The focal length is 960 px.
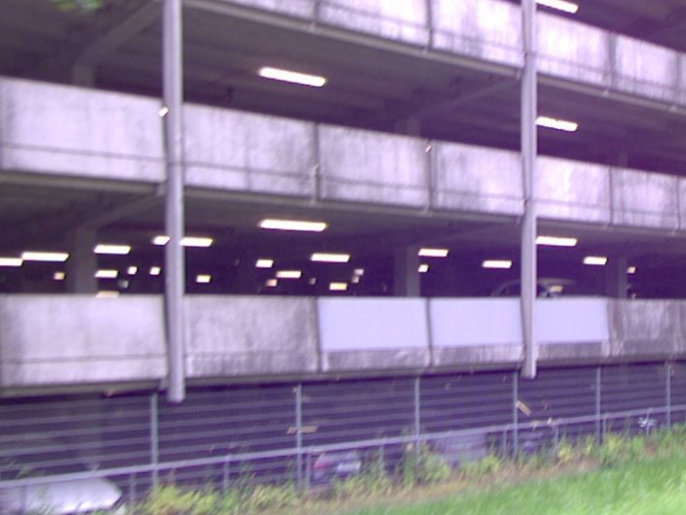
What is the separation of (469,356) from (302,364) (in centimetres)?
368

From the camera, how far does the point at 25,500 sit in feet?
45.5

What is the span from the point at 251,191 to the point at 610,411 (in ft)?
32.0

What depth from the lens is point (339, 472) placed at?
1716 cm

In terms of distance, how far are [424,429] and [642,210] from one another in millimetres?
7580

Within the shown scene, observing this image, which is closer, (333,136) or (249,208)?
(333,136)

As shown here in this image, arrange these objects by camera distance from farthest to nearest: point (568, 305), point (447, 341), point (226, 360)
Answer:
point (568, 305), point (447, 341), point (226, 360)

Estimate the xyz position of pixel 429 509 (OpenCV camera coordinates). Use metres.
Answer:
(1.30, 3.64, 14.27)

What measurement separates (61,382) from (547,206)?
33.2 ft

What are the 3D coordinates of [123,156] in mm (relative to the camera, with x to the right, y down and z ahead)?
(-3137, -1384, 14863)

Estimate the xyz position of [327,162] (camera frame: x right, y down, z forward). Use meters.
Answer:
(-0.22, -1.53, 16.78)

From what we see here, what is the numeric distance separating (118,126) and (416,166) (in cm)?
545

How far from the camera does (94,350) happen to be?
47.7 ft

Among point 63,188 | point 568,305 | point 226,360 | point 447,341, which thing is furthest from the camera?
point 568,305

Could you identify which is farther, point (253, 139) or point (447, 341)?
point (447, 341)

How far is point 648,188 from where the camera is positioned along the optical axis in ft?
70.2

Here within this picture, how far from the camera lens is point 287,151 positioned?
1635 cm

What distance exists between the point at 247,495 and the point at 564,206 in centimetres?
881

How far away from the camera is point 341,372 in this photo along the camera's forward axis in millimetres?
16875

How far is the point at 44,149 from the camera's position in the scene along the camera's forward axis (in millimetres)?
14262

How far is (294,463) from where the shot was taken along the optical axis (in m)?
16.2

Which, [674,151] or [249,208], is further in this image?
[674,151]

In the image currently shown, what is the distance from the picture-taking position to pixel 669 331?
2163 cm
